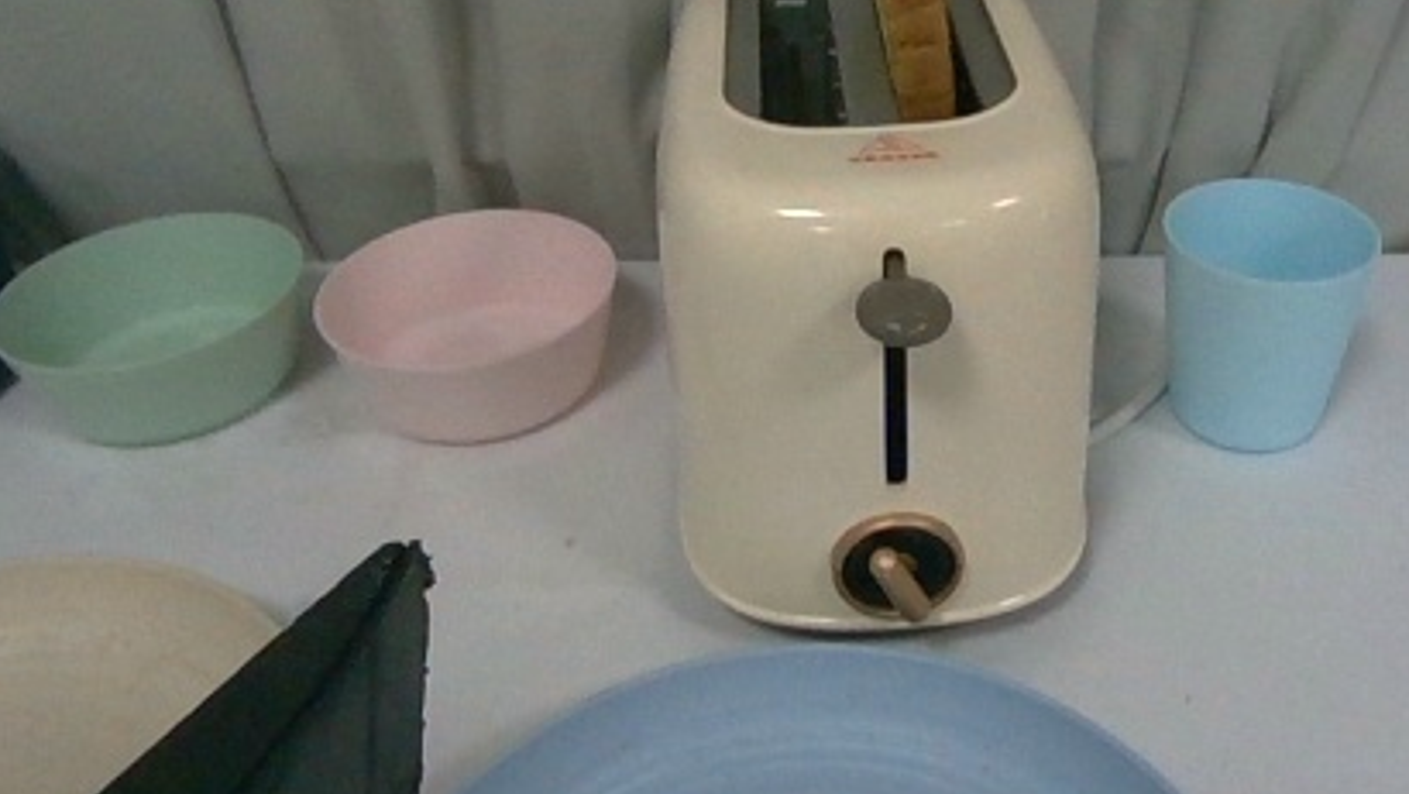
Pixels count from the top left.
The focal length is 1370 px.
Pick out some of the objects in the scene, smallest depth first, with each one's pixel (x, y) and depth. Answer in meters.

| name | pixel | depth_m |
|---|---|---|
| light blue cup | [1266, 283] | 0.462 |
| pink bowl | [482, 324] | 0.584 |

